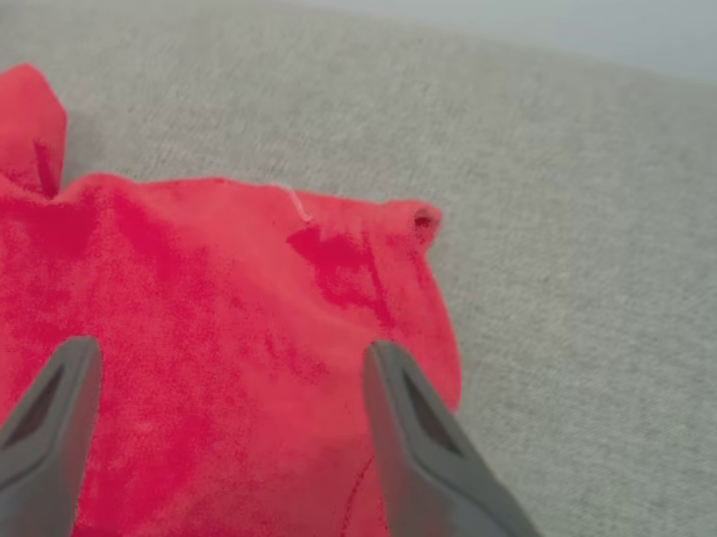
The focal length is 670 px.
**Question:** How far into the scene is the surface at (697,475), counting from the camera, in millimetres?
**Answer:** I'd estimate 208 mm.

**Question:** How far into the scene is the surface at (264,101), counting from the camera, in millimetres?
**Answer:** I'd estimate 276 mm.

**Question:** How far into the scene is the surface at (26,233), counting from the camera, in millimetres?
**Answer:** I'd estimate 198 mm.

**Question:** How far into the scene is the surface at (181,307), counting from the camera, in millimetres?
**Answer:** I'd estimate 195 mm.

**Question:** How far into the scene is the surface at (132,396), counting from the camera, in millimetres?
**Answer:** I'd estimate 183 mm.

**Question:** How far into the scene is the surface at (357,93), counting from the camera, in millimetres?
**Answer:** I'd estimate 287 mm.

